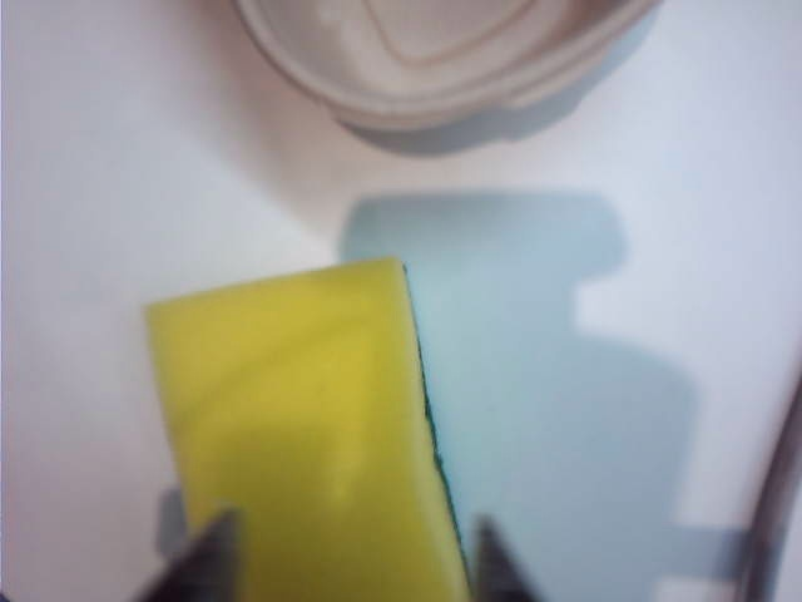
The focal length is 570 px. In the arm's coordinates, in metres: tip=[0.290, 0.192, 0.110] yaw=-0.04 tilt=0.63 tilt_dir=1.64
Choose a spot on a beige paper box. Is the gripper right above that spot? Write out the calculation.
Beige paper box: at (440, 63)
Going straight down, the gripper lands at: (401, 441)
Offset right in the picture ≈ 0.011 m
Offset up in the picture ≈ 0.112 m
Picture right, in the arm's axes = (cos(yaw), sin(yaw)) = (cos(-0.04), sin(-0.04)) = (0.999, -0.040)
Picture up, in the arm's axes = (-sin(yaw), cos(yaw)) = (0.040, 0.999)
Move = offset right · picture right + offset up · picture up = 0.011 · (0.999, -0.040) + 0.112 · (0.040, 0.999) = (0.015, 0.111) m
Target = tip + move = (0.290, 0.192) + (0.015, 0.111) = (0.305, 0.303) m
Length of the move = √(0.015² + 0.111²) = 0.112 m
Lined up (within 0.02 m)? 0.112 ≥ 0.02, so no
